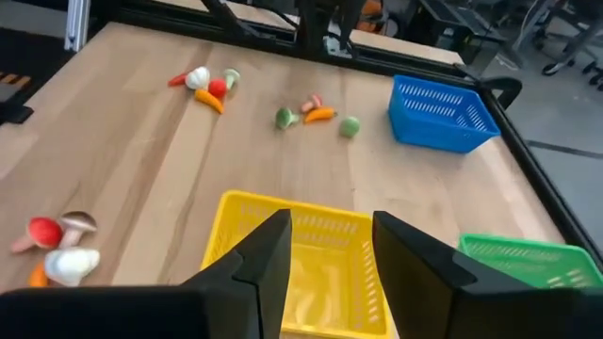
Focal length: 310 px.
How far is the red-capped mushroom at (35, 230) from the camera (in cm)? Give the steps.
Real size ≈ 2.4 cm
Opposite edges: (34, 217), (37, 245)
Size in pixels = √((37 − 34)² + (245 − 217)²) = 28 px
Distance from the camera = focal length × real size ÷ size in pixels = 310 × 2.4 ÷ 28 = 26.6 cm
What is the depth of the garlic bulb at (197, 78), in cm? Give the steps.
Real size ≈ 3.3 cm
Opposite edges: (186, 78), (209, 78)
Size in pixels = 209 − 186 = 23 px
Distance from the camera = focal length × real size ÷ size in pixels = 310 × 3.3 ÷ 23 = 44.5 cm
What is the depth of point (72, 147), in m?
0.349
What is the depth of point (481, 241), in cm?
31.2
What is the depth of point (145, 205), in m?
0.321
